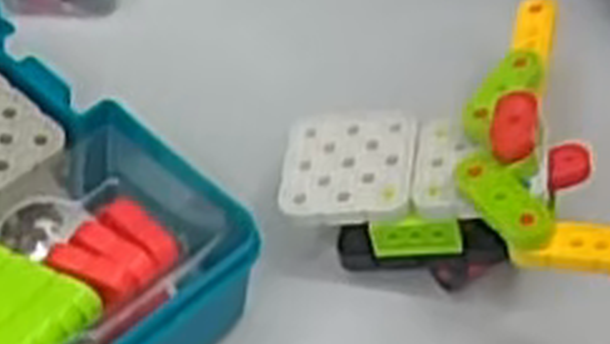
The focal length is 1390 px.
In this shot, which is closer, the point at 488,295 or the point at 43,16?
the point at 488,295

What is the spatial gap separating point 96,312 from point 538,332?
12.9cm

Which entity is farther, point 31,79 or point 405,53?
point 405,53

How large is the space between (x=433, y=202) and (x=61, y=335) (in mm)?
106

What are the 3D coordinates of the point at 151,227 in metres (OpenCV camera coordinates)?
(-0.039, 0.014, 0.359)

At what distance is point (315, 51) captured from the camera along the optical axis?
47.3 cm

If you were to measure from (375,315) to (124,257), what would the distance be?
0.081 metres

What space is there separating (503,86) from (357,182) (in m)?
0.051

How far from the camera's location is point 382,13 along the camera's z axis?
48.3 centimetres

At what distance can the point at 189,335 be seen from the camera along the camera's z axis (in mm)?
362

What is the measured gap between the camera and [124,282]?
35.3cm

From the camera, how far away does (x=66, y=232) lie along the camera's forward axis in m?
0.362

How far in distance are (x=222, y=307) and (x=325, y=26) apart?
145 mm

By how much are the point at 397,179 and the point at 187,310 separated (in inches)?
2.85

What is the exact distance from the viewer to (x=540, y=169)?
378 mm

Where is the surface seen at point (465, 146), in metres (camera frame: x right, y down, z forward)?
(0.046, -0.007, 0.396)

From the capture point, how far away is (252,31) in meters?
0.475

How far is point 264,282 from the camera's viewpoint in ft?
1.314

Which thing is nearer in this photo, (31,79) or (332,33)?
(31,79)

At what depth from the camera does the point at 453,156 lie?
1.293 ft

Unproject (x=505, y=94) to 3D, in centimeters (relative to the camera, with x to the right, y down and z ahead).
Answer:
(5.7, -2.2, 39.1)
